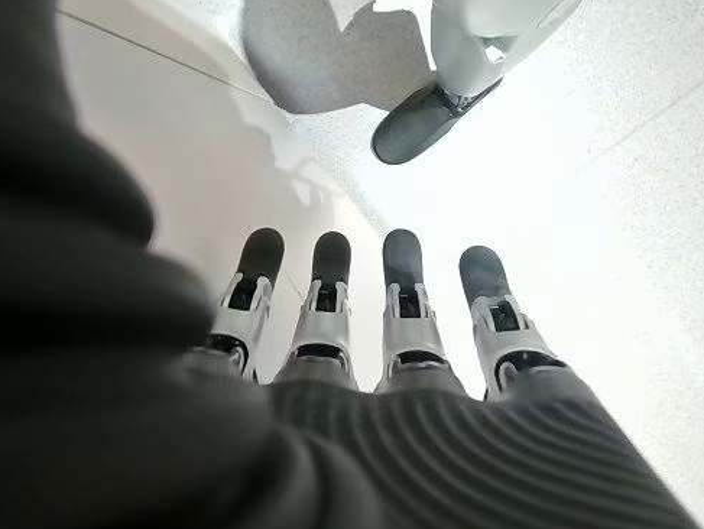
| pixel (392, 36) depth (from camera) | 50 cm |
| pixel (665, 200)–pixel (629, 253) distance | 7 cm |
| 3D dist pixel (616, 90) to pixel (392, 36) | 27 cm |
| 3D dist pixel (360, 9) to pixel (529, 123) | 24 cm |
